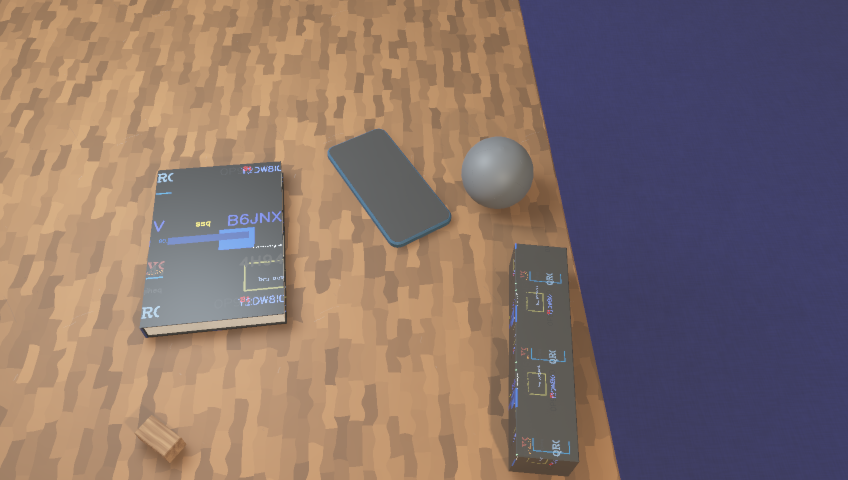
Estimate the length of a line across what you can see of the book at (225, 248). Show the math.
Physical size ≈ 12.1 cm
Endpoints: (149, 251), (284, 247)
Apparent size = √((284 − 149)² + (251 − 247)²) = 135 px
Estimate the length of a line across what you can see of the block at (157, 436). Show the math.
Physical size ≈ 3.6 cm
Endpoints: (142, 424), (178, 452)
Apparent size = √((178 − 142)² + (452 − 424)²) = 46 px
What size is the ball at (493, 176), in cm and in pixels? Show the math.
Physical size ≈ 6.7 cm
Endpoints: (472, 198), (523, 147)
Apparent size = √((523 − 472)² + (198 − 147)²) = 72 px
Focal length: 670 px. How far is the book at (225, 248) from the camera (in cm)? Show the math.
Depth = focal length × physical size / apparent size = 670 × 12.1 / 135 = 60.1 cm
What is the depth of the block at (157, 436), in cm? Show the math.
Depth = focal length × physical size / apparent size = 670 × 3.6 / 46 = 52.4 cm
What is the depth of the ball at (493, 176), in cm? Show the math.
Depth = focal length × physical size / apparent size = 670 × 6.7 / 72 = 62.3 cm
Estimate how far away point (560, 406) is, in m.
0.511
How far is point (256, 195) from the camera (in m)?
0.643
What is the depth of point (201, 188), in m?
0.645
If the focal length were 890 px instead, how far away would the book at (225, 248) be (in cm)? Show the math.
Depth = focal length × physical size / apparent size = 890 × 12.1 / 135 = 79.8 cm
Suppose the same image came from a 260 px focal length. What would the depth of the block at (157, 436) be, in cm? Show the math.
Depth = focal length × physical size / apparent size = 260 × 3.6 / 46 = 20.3 cm
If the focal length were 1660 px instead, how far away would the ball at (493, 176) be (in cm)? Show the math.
Depth = focal length × physical size / apparent size = 1660 × 6.7 / 72 = 154.5 cm
